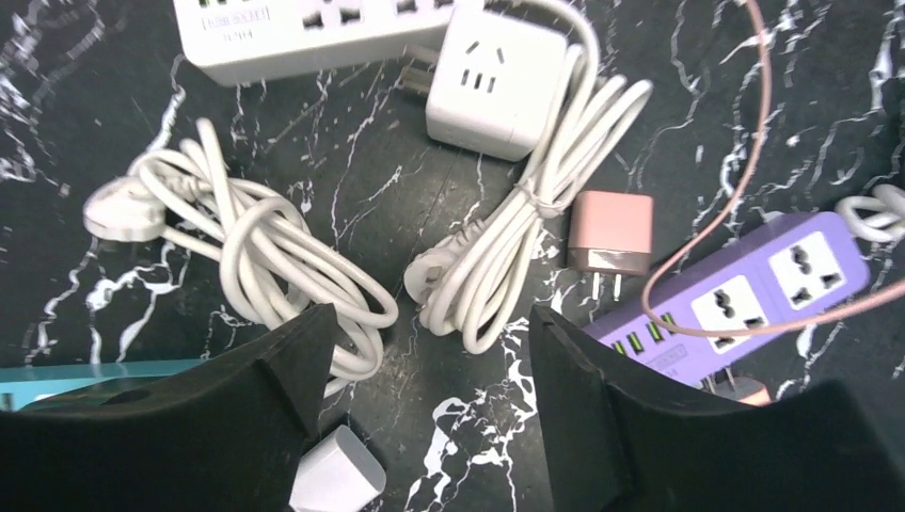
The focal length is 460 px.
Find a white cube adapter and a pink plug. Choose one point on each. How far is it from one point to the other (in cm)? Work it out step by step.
White cube adapter: at (496, 80), depth ≈ 21.7 cm
Pink plug: at (608, 235), depth ≈ 25.0 cm
Offset across the image ≈ 9.5 cm
Depth offset = 25.0 − 21.7 = 3.3 cm
Straight-line distance = √(offset across the image² + depth offset²) = √(9.5² + 3.3²) = 10.1 cm
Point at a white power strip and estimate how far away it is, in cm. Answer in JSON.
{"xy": [310, 27], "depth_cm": 23.9}
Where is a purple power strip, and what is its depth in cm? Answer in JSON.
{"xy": [747, 288], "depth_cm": 25.2}
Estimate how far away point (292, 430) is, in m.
0.113
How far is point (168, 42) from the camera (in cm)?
26.5
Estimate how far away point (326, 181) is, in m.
0.272
